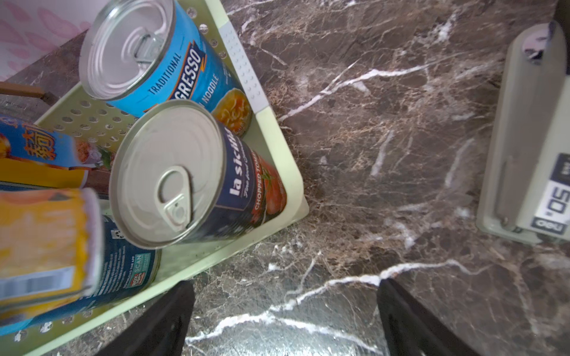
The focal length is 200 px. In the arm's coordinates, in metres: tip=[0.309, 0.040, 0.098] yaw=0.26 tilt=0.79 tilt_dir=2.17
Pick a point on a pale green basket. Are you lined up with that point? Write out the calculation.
Pale green basket: pixel (99, 126)
Going straight down, the gripper lands at: (316, 268)
Gap right in the image: about -0.251 m
Gap up in the image: about 0.143 m
Image right, in the arm's axes = (cos(yaw), sin(yaw)) = (cos(0.26), sin(0.26)) = (0.966, 0.257)
Image up, in the arm's axes = (-sin(yaw), cos(yaw)) = (-0.257, 0.966)
Move = gap right * image right + gap up * image up = -0.251 * (0.966, 0.257) + 0.143 * (-0.257, 0.966) = (-0.279, 0.074) m
Target = tip + move = (0.309, 0.040) + (-0.279, 0.074) = (0.030, 0.114) m
Length of the move = sqrt((-0.279)^2 + 0.074^2) = 0.289 m
Lined up (within 0.02 m)? 0.289 >= 0.02, so no
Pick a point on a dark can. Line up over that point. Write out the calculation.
Dark can: pixel (194, 188)
Going straight down, the gripper lands at: (316, 268)
Gap right in the image: about -0.040 m
Gap up in the image: about 0.045 m
Image right, in the arm's axes = (cos(yaw), sin(yaw)) = (cos(0.26), sin(0.26)) = (0.966, 0.257)
Image up, in the arm's axes = (-sin(yaw), cos(yaw)) = (-0.257, 0.966)
Move = gap right * image right + gap up * image up = -0.040 * (0.966, 0.257) + 0.045 * (-0.257, 0.966) = (-0.050, 0.033) m
Target = tip + move = (0.309, 0.040) + (-0.050, 0.033) = (0.259, 0.073) m
Length of the move = sqrt((-0.050)^2 + 0.033^2) = 0.060 m
Already lined up (within 0.02 m)? 0.060 >= 0.02, so no
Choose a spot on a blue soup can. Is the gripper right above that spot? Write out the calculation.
Blue soup can: pixel (149, 61)
Going straight down, the gripper lands at: (316, 268)
Gap right in the image: about -0.082 m
Gap up in the image: about 0.124 m
Image right, in the arm's axes = (cos(yaw), sin(yaw)) = (cos(0.26), sin(0.26)) = (0.966, 0.257)
Image up, in the arm's axes = (-sin(yaw), cos(yaw)) = (-0.257, 0.966)
Move = gap right * image right + gap up * image up = -0.082 * (0.966, 0.257) + 0.124 * (-0.257, 0.966) = (-0.111, 0.099) m
Target = tip + move = (0.309, 0.040) + (-0.111, 0.099) = (0.198, 0.139) m
Length of the move = sqrt((-0.111)^2 + 0.099^2) = 0.149 m
Lined up (within 0.02 m)? 0.149 >= 0.02, so no
